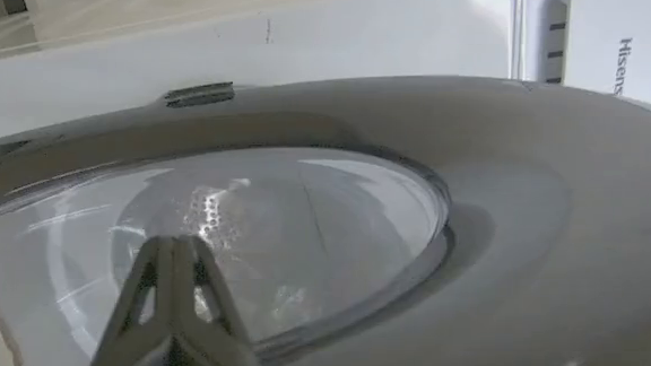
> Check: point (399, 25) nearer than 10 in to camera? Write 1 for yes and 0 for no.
0
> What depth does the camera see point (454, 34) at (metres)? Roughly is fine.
0.51 m
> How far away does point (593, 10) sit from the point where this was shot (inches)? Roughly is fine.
20 in
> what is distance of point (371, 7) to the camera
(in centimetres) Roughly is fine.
50 cm
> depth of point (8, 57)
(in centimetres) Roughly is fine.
51 cm
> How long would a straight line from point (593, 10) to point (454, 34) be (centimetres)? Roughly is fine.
11 cm
